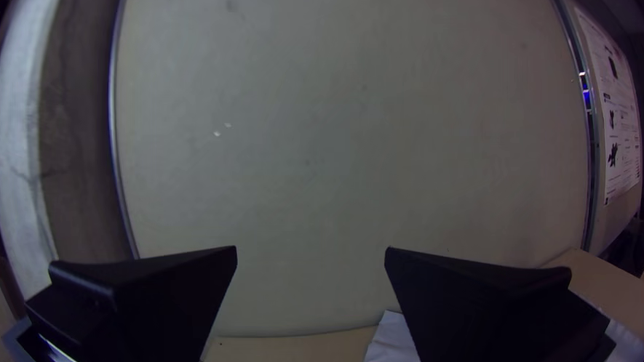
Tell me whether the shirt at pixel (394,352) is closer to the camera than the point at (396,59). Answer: yes
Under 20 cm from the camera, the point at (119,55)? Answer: no
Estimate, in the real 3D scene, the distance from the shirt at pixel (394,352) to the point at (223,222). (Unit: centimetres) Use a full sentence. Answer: The actual distance between the shirt at pixel (394,352) and the point at (223,222) is close to 43.7 cm.
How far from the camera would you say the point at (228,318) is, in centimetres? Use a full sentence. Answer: The point at (228,318) lies at roughly 51.2 cm from the camera.
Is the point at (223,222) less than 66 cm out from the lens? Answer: yes
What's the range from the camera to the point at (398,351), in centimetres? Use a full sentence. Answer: Relative to the camera, the point at (398,351) sits at a depth of 39.7 cm.
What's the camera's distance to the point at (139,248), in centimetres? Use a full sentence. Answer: The range from the camera to the point at (139,248) is 47.1 cm.
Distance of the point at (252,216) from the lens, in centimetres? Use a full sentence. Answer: In this image, the depth of the point at (252,216) is roughly 48.3 cm.
